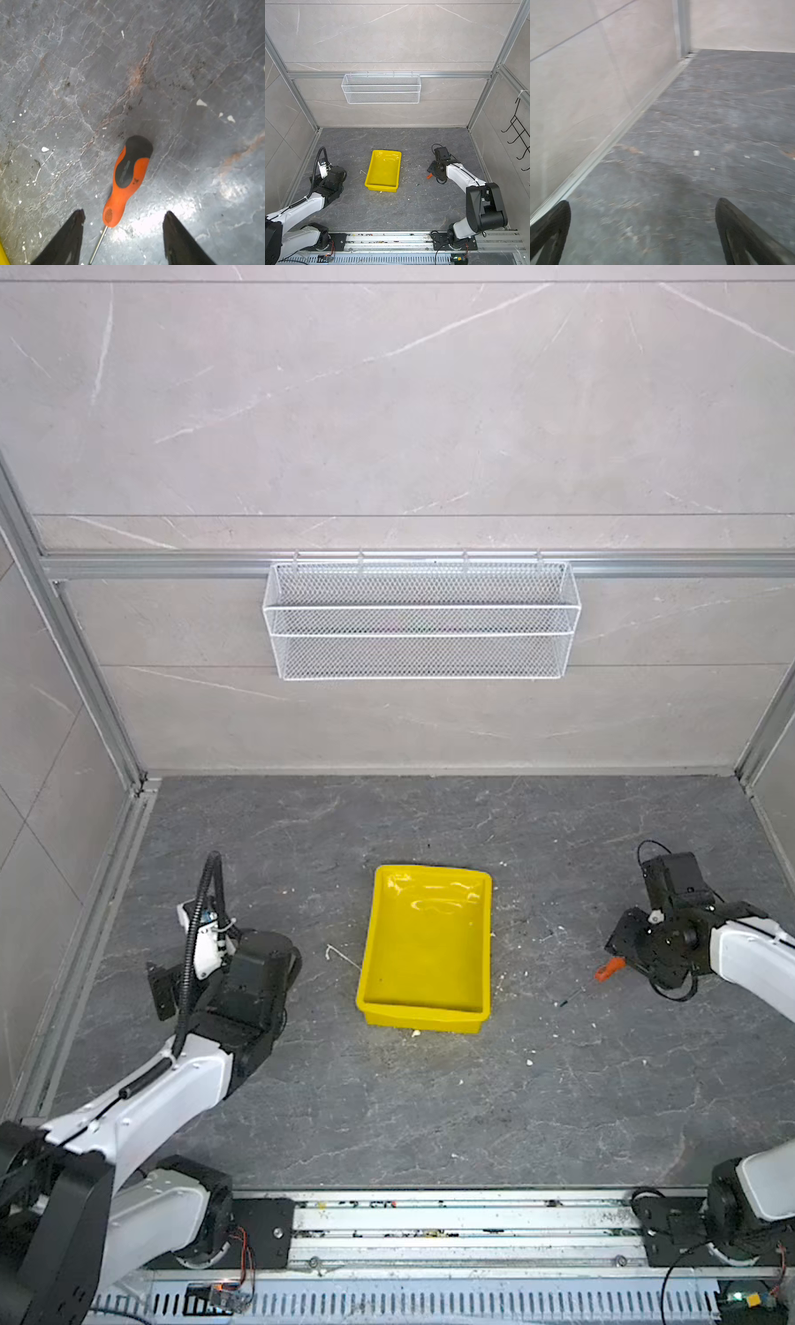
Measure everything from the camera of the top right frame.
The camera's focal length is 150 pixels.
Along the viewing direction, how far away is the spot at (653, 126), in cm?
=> Approximately 31.7 cm.
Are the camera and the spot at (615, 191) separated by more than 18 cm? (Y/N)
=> Y.
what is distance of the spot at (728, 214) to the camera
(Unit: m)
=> About 0.088 m from the camera.
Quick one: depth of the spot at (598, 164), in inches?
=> 11.0 in, roughly.
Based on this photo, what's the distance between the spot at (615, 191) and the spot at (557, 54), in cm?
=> Around 24.4 cm.
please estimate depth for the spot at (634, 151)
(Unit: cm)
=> 28.4 cm from the camera.
